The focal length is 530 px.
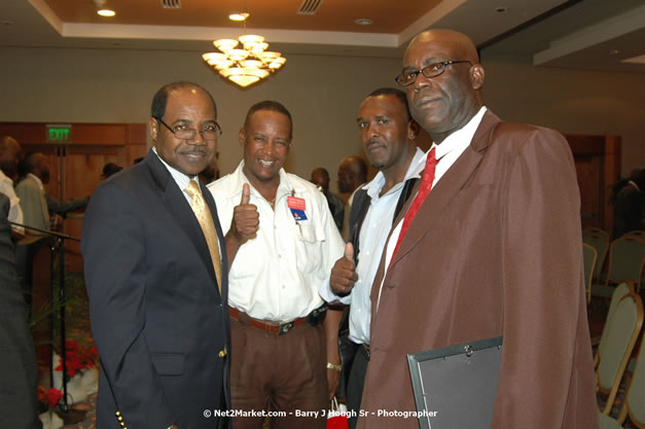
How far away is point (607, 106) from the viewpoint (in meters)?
10.9

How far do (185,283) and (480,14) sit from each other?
21.8 feet

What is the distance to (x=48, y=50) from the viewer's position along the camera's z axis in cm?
900

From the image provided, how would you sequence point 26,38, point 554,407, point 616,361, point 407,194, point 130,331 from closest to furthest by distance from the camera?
1. point 554,407
2. point 130,331
3. point 407,194
4. point 616,361
5. point 26,38

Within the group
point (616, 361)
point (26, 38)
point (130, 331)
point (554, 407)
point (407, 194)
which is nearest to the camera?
point (554, 407)

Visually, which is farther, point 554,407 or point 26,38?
point 26,38

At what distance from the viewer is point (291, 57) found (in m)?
9.53

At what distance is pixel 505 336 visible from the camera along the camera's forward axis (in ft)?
3.79

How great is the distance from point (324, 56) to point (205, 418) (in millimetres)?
8625

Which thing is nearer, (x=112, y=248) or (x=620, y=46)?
(x=112, y=248)

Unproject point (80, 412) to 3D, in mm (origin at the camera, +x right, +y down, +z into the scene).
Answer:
(-1867, 1525, 4055)

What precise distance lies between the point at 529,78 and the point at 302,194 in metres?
9.15

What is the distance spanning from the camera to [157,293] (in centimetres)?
163

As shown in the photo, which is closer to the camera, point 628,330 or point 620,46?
point 628,330

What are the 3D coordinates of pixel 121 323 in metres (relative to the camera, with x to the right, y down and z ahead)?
(-0.58, 0.31, 1.51)

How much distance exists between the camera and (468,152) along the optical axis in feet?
4.40

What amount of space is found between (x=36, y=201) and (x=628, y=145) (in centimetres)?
1098

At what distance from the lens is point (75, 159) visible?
9.39m

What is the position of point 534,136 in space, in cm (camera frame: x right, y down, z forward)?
(48, -18, 120)

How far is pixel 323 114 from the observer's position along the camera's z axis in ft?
31.7

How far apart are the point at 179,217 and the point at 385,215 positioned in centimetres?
91

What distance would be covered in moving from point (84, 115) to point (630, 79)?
10.8 m

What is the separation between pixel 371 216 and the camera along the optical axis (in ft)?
7.62
